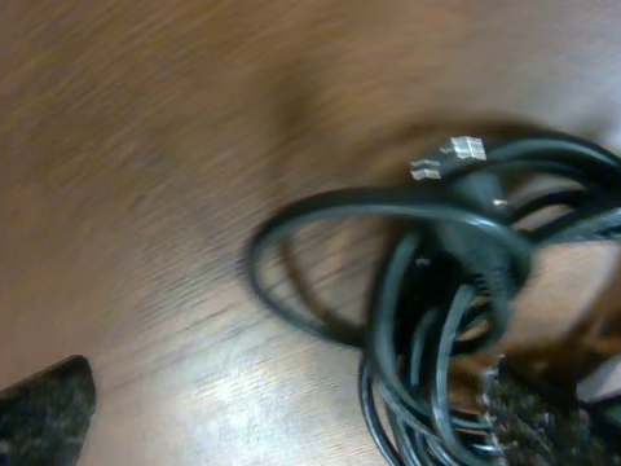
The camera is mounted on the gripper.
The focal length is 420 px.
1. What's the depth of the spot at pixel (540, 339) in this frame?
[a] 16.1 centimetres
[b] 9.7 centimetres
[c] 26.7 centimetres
a
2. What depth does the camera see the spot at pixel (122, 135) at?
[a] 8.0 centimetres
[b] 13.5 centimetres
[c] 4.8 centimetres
b
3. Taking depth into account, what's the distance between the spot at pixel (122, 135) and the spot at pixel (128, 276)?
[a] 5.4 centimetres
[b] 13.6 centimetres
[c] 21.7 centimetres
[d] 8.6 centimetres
a
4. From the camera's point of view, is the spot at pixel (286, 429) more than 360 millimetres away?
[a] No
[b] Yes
a
